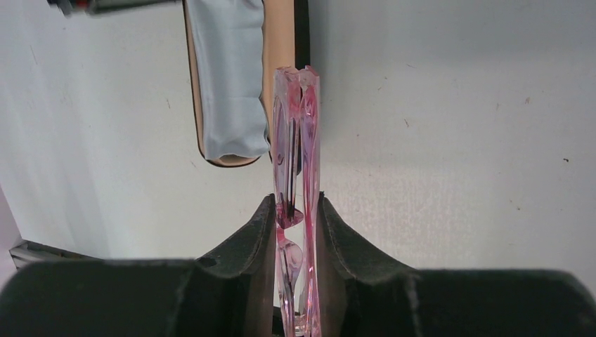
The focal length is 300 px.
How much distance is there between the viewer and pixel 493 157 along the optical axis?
0.21 metres

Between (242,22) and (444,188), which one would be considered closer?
(444,188)

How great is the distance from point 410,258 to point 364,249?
0.658ft

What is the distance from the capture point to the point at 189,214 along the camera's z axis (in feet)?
1.20

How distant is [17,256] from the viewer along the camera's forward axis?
24.77 inches

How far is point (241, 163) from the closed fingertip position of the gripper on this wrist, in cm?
15.9

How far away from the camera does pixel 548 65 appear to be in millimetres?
186

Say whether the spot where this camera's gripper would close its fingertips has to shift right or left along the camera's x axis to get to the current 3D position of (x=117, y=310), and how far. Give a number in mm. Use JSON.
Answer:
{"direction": "left", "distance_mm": 17}

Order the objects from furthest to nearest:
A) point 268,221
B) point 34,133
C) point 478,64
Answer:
point 34,133
point 478,64
point 268,221

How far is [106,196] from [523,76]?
0.49 metres

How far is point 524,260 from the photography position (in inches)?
8.82

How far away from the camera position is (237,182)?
31.8cm

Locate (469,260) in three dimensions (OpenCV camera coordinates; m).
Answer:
(0.135, 0.074, 0.241)

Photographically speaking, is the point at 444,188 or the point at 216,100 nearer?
the point at 444,188

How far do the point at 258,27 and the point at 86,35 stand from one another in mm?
234

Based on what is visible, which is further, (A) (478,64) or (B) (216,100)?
(B) (216,100)

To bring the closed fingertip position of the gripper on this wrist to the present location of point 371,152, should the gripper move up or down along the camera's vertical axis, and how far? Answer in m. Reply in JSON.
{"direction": "up", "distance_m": 0.030}

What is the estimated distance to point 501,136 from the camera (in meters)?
0.21

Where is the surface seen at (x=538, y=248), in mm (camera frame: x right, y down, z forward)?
(173, 58, 218)

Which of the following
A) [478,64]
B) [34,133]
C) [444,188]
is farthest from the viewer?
[34,133]

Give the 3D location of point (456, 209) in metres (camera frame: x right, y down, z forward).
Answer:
(0.121, 0.032, 0.234)

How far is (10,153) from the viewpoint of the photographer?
507 mm

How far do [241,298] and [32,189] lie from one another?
2.128 feet

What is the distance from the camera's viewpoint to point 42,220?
1.747 ft

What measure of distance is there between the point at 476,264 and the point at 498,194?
0.203ft

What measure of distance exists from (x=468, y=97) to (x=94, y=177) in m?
0.47

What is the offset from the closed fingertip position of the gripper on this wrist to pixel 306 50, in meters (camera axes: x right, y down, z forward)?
(0.006, -0.105, 0.075)
